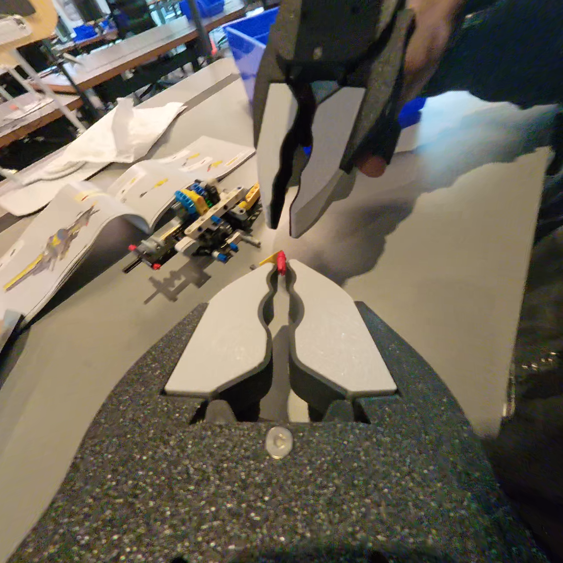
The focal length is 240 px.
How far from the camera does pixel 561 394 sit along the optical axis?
4.79 inches

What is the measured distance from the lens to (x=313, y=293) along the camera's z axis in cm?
10.0

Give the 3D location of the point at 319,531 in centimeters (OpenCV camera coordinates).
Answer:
(0.6, 4.1, 3.9)

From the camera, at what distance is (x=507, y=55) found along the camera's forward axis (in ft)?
0.596

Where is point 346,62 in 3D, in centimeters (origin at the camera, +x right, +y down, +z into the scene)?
(3.5, -11.9, 12.8)

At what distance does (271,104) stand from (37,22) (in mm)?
501

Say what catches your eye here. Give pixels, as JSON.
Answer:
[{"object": "red axle", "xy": [280, 261]}]

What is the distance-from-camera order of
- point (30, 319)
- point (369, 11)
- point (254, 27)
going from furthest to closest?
point (254, 27)
point (30, 319)
point (369, 11)

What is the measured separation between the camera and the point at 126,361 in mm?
187

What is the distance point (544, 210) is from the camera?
20.6 cm

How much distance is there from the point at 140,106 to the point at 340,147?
643 millimetres

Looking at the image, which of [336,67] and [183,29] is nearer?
[336,67]

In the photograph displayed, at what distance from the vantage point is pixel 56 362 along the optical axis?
19.7cm

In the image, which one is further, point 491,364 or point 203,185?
point 203,185

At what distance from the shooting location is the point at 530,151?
0.244 metres

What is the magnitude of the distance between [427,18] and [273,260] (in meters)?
0.176

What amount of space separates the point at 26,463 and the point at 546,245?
0.403 metres

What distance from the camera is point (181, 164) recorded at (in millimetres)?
344
